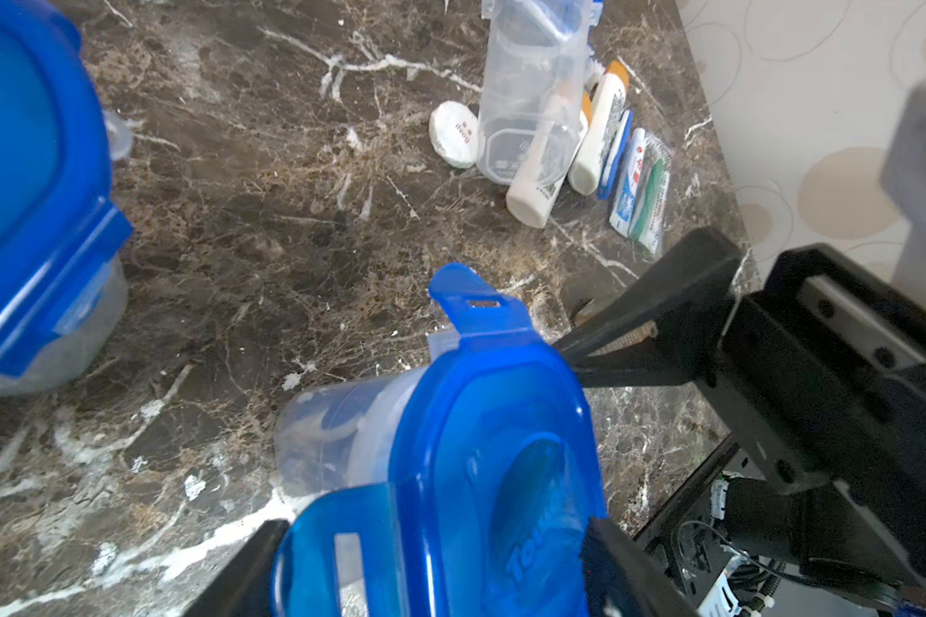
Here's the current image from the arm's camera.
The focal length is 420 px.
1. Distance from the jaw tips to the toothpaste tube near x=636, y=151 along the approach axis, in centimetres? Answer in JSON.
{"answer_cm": 37.3}
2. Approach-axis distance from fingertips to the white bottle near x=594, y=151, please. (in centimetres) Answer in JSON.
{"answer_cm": 31.6}
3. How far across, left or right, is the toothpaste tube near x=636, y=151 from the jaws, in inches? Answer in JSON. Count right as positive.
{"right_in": 7.8}
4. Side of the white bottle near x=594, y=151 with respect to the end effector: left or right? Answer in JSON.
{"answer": "right"}
